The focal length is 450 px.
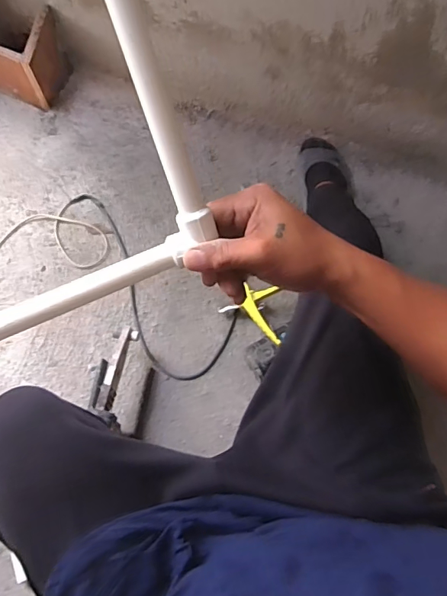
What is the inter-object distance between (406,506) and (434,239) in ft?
2.398

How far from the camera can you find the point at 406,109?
984 millimetres

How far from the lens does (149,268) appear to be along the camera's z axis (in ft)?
1.175

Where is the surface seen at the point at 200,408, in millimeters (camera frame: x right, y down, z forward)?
(-46, 225, 907)

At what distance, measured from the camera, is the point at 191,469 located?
0.518 meters

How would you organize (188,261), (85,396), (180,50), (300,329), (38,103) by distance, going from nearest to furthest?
(188,261) → (300,329) → (85,396) → (180,50) → (38,103)

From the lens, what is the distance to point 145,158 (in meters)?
1.109

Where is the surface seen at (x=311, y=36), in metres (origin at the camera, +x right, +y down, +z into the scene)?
(0.176, -0.521, 0.893)

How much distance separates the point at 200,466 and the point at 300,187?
0.764 metres

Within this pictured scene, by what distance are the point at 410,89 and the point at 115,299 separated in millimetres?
767

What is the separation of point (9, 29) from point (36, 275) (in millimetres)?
720

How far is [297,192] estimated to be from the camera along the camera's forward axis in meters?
1.094

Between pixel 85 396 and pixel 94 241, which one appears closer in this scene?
pixel 85 396

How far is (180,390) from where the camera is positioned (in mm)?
918

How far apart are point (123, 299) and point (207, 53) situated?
589 mm

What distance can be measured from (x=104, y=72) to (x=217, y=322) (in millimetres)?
790

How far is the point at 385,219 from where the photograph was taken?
3.418ft

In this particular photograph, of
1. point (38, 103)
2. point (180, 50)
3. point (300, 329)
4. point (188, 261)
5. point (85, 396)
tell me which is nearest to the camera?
point (188, 261)

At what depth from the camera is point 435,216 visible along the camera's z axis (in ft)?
3.492

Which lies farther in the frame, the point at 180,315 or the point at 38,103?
the point at 38,103

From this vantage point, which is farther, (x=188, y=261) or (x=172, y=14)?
(x=172, y=14)

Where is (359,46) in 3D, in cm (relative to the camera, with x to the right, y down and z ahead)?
(27.0, -49.9, 88.8)

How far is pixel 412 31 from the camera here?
821 mm
